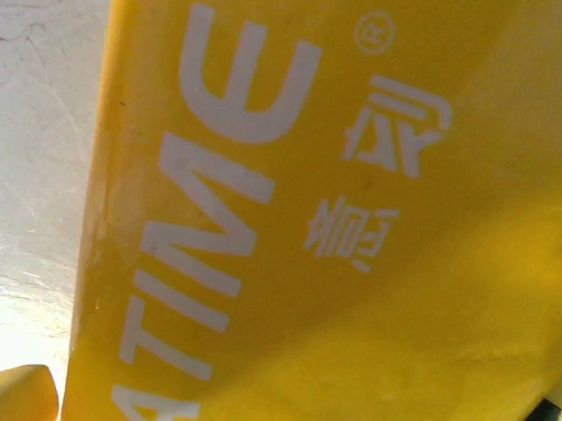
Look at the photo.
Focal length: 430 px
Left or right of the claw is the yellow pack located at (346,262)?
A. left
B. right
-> B. right
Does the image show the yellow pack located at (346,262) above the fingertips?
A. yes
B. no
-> A. yes
